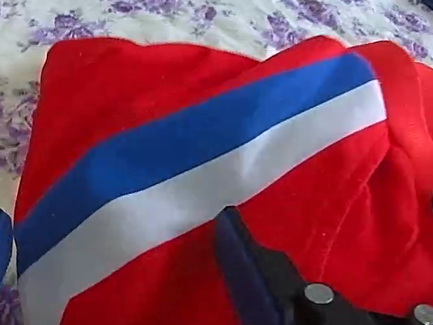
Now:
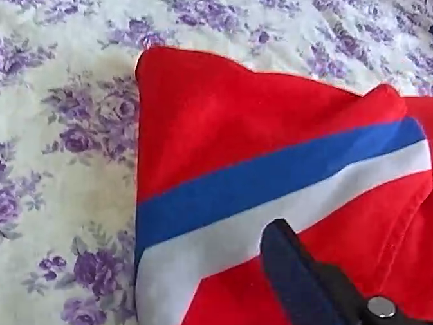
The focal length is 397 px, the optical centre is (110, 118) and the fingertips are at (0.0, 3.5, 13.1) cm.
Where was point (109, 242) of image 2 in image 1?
[8, 271]
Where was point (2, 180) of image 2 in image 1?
out of view
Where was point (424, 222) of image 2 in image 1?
[382, 190]
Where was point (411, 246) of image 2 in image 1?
[368, 220]
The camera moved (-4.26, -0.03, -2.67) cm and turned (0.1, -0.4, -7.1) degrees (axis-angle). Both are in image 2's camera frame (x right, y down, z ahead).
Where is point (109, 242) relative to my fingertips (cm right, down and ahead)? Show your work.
In image 1: (8, 271)
Lens distortion: significant, but it mostly cancels in the depth
Without the rotation = (8, 271) rotated by (-0.1, 0.4, 7.1) degrees = (-7, 258)
Shift in x = -7 - 109 = -116 px
Pixels from centre = -7 - 110 = -117 px
Depth = (focal length * move right - pixels from centre * move ahead) / shift = (397 * (-4.26) - (-117) * (-2.67)) / (-116) = (-1691.22 - 312.39) / (-116) = -2003.61 / (-116) = 17.3 cm
Right of the camera ~ -0.1 cm
Down from the camera ~ 5.6 cm
Offset = (right, down, depth) - fingertips = (-0.1, 5.6, 17.3) - (0.0, 3.5, 13.1) = (-0.1, 2.1, 4.2) cm
Is that point where the fingertips would close? no
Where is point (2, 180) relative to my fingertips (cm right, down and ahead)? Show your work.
In image 1: out of view, so can't triangulate
Depth by eye ~ 18.0 cm
Right of the camera ~ -5.1 cm
Down from the camera ~ 2.9 cm
Offset = (right, down, depth) - fingertips = (-5.1, 2.9, 18.0) - (0.0, 3.5, 13.1) = (-5.1, -0.6, 4.9) cm
Is that point where the fingertips would close? no
